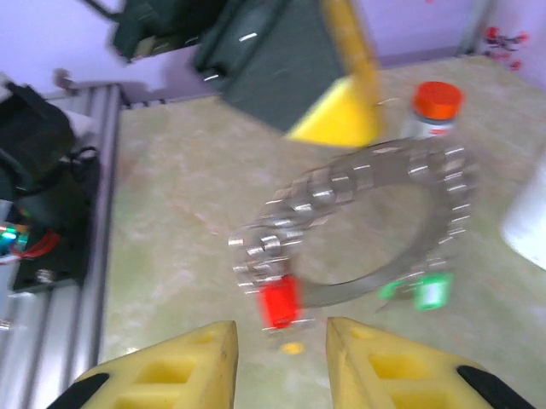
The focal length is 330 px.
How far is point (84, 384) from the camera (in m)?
0.06
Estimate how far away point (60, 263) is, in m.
0.34
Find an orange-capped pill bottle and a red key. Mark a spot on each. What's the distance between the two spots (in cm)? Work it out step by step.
Orange-capped pill bottle: at (435, 112), depth ≈ 35.7 cm
Red key: at (281, 302), depth ≈ 18.2 cm
Offset across the image ≈ 22.9 cm
Depth offset = 35.7 − 18.2 = 17.5 cm
Straight-line distance = √(offset across the image² + depth offset²) = √(22.9² + 17.5²) = 28.8 cm
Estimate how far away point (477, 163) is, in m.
0.45
